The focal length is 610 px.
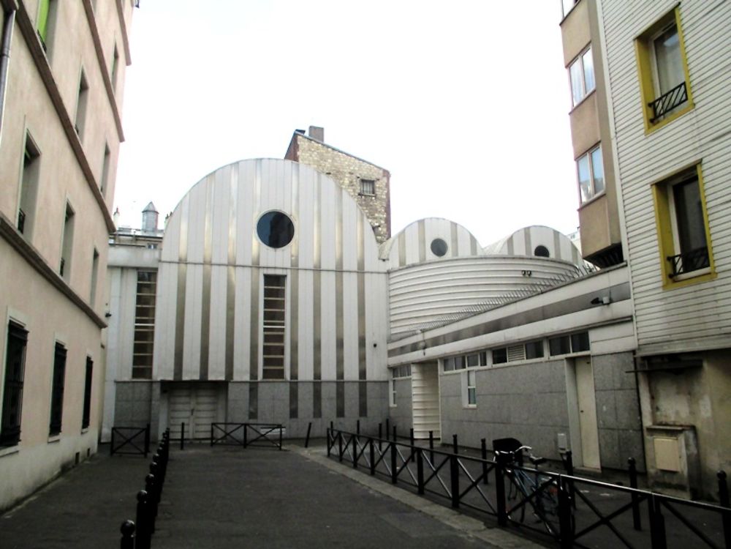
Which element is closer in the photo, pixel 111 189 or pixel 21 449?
pixel 21 449

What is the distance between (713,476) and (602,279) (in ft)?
14.8

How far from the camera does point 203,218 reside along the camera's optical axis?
26.0m

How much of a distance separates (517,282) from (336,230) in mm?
8238

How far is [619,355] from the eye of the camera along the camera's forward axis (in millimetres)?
12273

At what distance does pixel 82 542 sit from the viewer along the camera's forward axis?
7.37 metres

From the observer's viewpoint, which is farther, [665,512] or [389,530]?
[665,512]

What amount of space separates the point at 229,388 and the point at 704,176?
1937 centimetres

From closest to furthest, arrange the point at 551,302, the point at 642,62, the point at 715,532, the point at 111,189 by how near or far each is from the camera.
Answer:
the point at 715,532 → the point at 642,62 → the point at 551,302 → the point at 111,189

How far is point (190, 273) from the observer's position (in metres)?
25.2

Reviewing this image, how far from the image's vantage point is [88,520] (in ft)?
28.2

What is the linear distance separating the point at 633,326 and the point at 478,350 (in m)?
6.99

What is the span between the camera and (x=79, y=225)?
14406 mm

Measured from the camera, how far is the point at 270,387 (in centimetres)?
2517

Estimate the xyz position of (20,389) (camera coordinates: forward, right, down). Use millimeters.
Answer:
(9852, -5564, 1843)

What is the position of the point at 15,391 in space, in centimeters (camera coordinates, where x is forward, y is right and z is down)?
(963, -551, 184)

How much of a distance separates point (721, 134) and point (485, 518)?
7287mm

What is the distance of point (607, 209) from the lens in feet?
44.9

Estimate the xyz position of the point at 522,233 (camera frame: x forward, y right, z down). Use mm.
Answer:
(29516, 7567, -1993)

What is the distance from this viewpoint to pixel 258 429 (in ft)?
80.0

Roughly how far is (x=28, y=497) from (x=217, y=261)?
1597 cm

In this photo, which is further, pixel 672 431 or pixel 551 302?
pixel 551 302

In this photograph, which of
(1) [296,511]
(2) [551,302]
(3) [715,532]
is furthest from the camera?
(2) [551,302]
